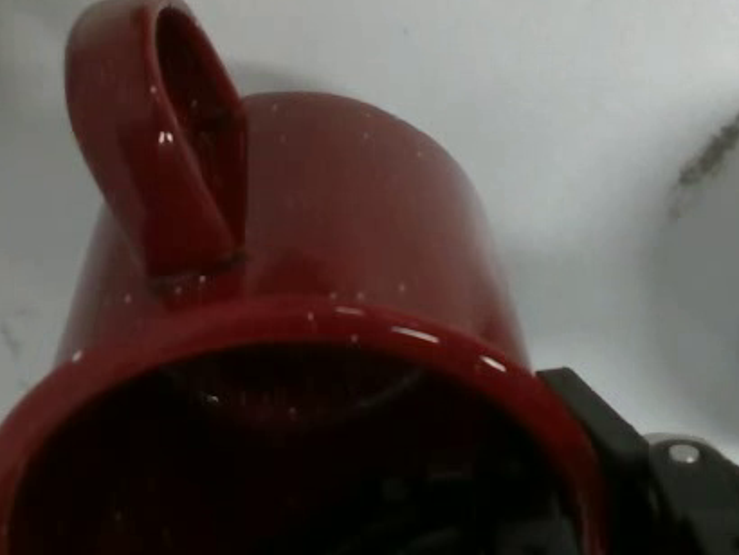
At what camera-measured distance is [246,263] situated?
143 millimetres

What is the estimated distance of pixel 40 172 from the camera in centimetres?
26.4

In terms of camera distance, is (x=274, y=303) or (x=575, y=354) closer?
(x=274, y=303)

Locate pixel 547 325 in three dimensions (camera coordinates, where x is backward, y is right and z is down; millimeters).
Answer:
(-269, 44, 12)

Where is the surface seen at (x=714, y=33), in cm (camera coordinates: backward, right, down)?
(-24.9, 7.8, -5.5)

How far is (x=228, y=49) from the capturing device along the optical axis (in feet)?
0.834

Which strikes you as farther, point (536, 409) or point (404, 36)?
point (404, 36)

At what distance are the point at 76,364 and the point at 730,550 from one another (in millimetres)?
79

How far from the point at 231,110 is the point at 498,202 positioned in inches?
3.54

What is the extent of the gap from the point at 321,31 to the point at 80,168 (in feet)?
0.220

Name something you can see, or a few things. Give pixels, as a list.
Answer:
- red mug (307, 359)

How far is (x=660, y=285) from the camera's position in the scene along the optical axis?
0.266 metres

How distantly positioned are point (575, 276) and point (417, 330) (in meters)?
0.135

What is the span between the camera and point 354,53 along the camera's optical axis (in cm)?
25.4

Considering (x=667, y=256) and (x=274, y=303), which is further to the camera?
(x=667, y=256)

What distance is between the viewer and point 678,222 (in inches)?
10.29

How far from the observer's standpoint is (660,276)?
0.265 m

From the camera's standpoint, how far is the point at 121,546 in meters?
0.194
